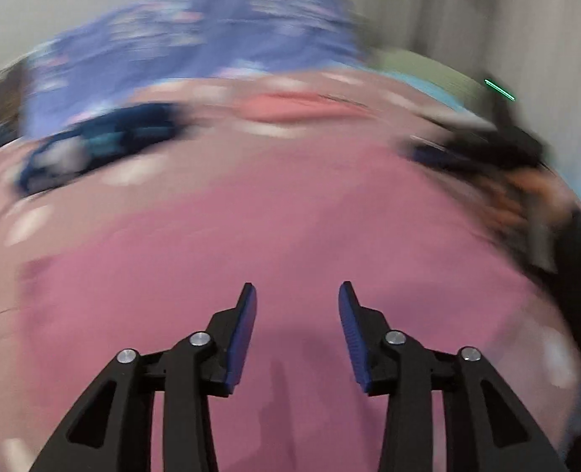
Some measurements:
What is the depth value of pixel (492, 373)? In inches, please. 2.0 inches
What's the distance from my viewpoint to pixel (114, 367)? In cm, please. 6.0 centimeters
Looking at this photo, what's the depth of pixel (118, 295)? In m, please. 0.187 meters
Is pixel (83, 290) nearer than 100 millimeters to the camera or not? No
